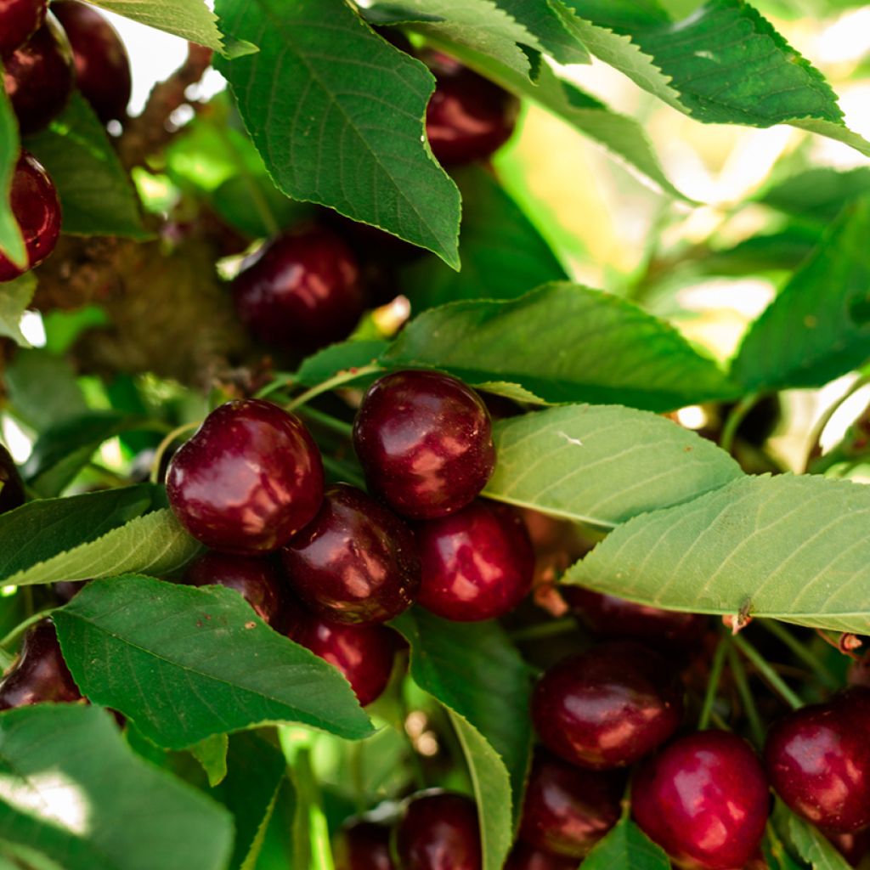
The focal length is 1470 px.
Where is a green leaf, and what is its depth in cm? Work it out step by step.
Pixel: (563, 351)
Edges: (403, 330), (725, 376)
Size in pixels = sqrt((725 - 403)^2 + (376 - 330)^2) = 325 px
Actual size ≈ 6.0 cm
Distance = focal length * actual size / size in pixels = 1470 * 6.0 / 325 = 27.1 cm
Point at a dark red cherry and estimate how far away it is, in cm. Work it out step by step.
Pixel: (246, 477)
Edges: (185, 527), (305, 431)
Size in pixels = sqrt((305 - 185)^2 + (527 - 431)^2) = 154 px
Actual size ≈ 2.4 cm
Distance = focal length * actual size / size in pixels = 1470 * 2.4 / 154 = 22.9 cm
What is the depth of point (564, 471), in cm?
25.5
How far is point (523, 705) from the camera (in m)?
0.269
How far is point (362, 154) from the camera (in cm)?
24.1
